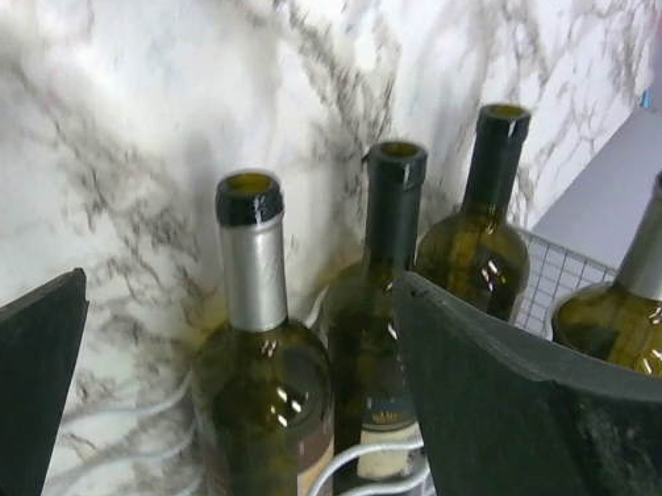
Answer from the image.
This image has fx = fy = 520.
**Question:** From the camera's view, is it untrue that the dark green wine bottle near (358, 317) is not to the left of the black cap near (248, 196)?
**Answer:** No

**Question:** Suppose the image is a map with north at the top. Is the dark green wine bottle near (358, 317) north of the black cap near (248, 196)?
**Answer:** No

**Question:** From the viewpoint of someone standing in front of the camera but facing toward the lens, on which side, left or right, does the black cap near (248, 196) sit relative to the dark green wine bottle near (358, 317)?
**Answer:** Right

